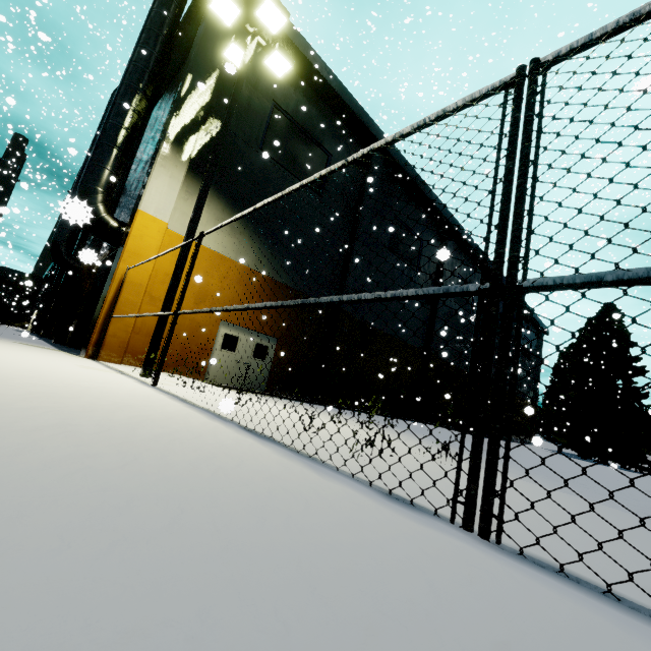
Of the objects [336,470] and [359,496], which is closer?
[359,496]

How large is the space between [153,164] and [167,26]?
20.0 ft

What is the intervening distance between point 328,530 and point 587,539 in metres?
1.82

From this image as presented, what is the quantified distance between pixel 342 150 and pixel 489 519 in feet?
64.0

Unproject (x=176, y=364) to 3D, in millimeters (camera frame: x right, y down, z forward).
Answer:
(-5465, 1436, 11938)

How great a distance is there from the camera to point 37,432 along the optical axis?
175 centimetres

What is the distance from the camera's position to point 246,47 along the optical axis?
29.7ft

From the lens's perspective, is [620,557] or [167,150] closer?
[620,557]

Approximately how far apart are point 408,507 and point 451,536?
355 mm

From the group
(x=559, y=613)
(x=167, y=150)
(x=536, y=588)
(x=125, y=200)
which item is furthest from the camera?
(x=125, y=200)

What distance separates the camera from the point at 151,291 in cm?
1133

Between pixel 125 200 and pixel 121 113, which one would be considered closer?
pixel 121 113

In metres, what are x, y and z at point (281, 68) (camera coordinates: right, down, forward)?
(-1.34, -7.80, 9.88)

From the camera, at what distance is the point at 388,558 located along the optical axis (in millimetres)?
1192

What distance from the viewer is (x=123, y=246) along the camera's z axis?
10.4 meters

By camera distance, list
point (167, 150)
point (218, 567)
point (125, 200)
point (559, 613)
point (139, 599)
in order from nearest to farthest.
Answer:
point (139, 599) < point (218, 567) < point (559, 613) < point (167, 150) < point (125, 200)

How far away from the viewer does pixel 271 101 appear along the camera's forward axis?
1470 cm

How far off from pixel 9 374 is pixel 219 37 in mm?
14638

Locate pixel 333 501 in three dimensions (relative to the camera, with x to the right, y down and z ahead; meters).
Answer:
(0.04, 0.94, 1.74)

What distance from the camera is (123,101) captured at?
11.5m

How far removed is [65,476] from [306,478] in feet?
4.06

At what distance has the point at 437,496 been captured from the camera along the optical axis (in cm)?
229

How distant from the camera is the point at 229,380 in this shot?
13.5 metres
